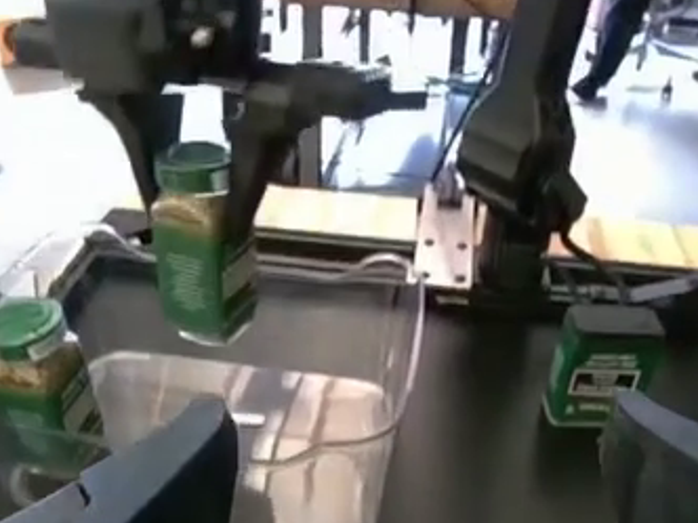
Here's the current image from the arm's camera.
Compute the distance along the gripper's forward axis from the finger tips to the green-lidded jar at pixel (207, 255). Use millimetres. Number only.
237
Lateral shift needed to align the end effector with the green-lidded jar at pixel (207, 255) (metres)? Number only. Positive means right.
-0.086
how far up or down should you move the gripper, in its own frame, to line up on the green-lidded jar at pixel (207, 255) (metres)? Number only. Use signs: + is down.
0.035
